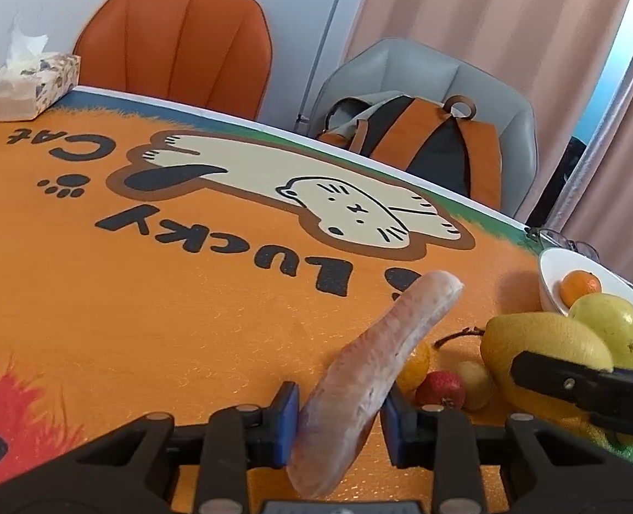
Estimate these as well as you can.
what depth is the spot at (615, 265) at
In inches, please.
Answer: 61.3 in
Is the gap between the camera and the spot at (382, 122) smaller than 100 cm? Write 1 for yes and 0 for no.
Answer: 1
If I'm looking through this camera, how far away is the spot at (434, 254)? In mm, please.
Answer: 344 mm
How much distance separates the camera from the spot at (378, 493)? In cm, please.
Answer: 15.6 cm
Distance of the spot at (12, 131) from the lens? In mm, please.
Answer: 328 mm
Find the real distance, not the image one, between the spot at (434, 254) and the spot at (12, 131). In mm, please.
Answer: 445 mm
